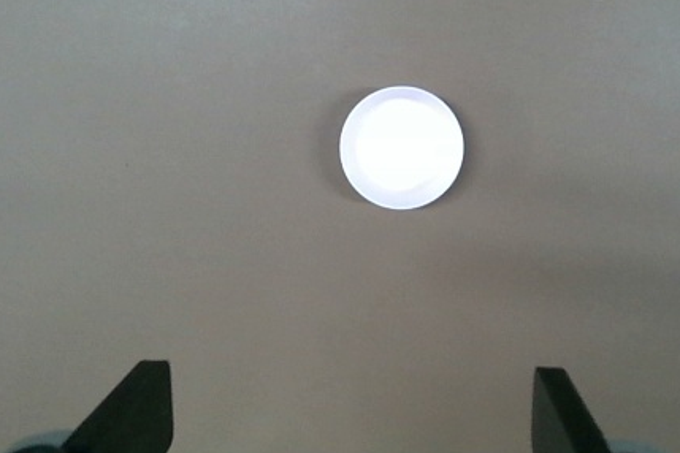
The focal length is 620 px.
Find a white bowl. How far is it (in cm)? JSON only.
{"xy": [403, 140], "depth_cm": 63.7}
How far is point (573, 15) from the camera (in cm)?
62.0
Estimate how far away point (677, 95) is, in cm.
63.1
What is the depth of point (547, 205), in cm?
65.0
